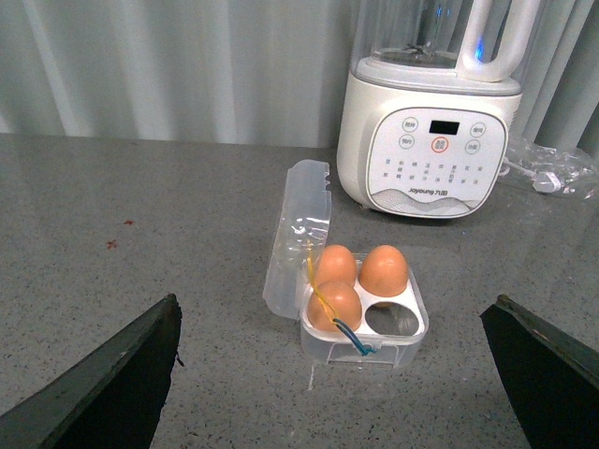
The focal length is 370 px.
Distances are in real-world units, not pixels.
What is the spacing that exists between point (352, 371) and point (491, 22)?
0.397 metres

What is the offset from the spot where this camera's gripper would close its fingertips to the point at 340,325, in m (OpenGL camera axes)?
(0.020, -0.047, -0.165)

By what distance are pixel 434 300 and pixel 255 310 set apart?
0.177 metres

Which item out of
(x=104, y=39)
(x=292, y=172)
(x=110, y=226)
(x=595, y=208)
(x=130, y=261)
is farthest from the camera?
(x=104, y=39)

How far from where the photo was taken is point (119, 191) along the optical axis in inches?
21.15

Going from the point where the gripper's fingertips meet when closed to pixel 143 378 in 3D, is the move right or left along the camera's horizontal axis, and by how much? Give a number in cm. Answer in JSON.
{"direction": "left", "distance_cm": 4.2}

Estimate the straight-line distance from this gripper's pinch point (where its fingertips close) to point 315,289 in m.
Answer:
0.178

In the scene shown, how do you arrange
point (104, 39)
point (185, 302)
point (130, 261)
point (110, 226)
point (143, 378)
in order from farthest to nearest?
1. point (104, 39)
2. point (110, 226)
3. point (130, 261)
4. point (185, 302)
5. point (143, 378)

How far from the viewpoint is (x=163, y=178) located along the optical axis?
0.583 metres

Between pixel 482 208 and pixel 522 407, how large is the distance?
0.518 meters

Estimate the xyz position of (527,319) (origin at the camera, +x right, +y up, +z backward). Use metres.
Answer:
(0.053, -0.021, -0.086)

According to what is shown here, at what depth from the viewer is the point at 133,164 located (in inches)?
24.79

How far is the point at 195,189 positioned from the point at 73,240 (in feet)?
0.589

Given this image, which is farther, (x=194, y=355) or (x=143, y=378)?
(x=194, y=355)

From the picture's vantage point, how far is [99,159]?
2.099 ft

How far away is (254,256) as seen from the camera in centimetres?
41.5

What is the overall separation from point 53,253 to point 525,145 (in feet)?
2.325

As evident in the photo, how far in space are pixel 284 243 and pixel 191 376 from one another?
12.6cm

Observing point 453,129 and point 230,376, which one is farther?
point 453,129

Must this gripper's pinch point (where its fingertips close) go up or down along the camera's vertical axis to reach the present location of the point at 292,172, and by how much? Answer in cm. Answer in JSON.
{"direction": "up", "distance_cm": 6.0}

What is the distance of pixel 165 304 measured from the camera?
0.300 feet

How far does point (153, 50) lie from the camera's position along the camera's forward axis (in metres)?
0.626

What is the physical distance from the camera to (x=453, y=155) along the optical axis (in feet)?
1.368

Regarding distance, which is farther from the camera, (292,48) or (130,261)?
(292,48)

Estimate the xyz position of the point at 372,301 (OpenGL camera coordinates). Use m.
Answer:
(0.059, -0.058, -0.304)

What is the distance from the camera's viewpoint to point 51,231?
0.441 metres

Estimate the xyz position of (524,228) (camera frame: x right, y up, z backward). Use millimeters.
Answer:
(306, 2, -504)
